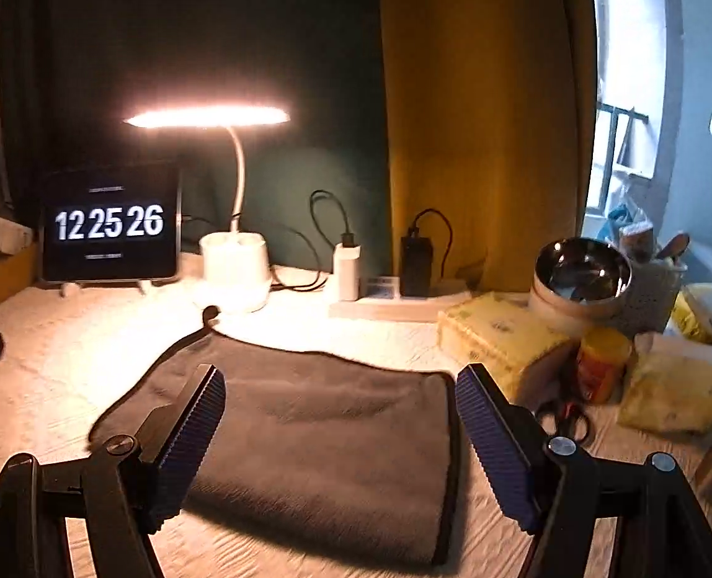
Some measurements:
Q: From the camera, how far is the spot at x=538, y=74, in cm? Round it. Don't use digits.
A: Thirty-four centimetres
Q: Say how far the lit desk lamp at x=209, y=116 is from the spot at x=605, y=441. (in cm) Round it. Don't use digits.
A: Forty-eight centimetres
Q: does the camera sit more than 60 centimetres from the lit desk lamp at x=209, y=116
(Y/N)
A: N
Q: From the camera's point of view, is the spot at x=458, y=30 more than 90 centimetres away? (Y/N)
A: N
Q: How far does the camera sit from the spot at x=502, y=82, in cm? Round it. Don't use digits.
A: Thirty-six centimetres
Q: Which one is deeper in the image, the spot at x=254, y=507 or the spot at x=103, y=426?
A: The spot at x=103, y=426
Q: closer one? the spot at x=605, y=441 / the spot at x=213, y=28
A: The spot at x=605, y=441
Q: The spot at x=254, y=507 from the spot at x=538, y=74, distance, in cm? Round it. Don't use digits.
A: Forty-nine centimetres
